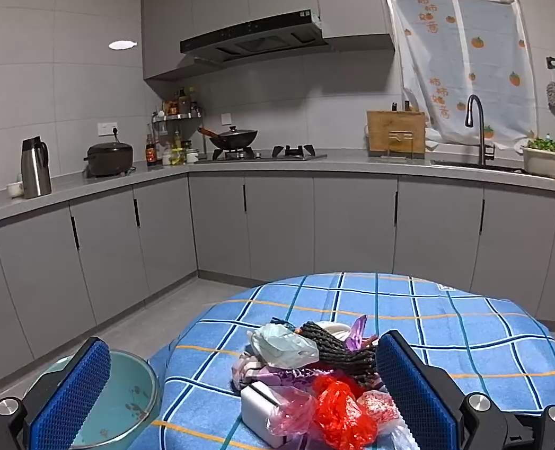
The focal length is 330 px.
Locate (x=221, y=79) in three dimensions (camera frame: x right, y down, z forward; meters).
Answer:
(-0.404, -1.132, 2.337)

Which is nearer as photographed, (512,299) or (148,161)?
(512,299)

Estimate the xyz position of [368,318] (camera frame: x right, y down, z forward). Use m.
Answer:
(0.163, 0.162, 0.547)

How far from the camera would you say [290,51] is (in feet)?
6.78

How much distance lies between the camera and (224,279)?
2.08 metres

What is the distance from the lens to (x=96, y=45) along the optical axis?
5.813 ft

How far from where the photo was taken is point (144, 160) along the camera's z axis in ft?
7.63

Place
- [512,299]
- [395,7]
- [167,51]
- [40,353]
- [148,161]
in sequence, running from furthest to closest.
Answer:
[148,161] > [167,51] > [395,7] > [512,299] > [40,353]

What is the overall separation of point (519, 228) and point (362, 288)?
1.15 meters

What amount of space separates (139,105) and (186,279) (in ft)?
4.46

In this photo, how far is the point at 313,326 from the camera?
1.281ft

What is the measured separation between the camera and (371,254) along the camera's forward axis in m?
1.61

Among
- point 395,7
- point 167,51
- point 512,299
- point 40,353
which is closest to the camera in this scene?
point 40,353

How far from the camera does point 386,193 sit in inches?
59.05

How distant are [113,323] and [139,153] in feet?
4.30

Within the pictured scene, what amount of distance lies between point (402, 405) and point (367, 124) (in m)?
2.09

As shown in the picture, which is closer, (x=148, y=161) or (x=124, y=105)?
(x=124, y=105)

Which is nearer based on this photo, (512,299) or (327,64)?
(512,299)

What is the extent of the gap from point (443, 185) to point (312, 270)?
0.83 metres

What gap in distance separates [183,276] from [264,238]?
2.004ft

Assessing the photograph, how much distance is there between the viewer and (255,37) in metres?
1.71

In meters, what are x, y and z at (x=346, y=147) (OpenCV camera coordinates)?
(0.456, -0.504, 2.076)

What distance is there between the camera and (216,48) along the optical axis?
1936mm
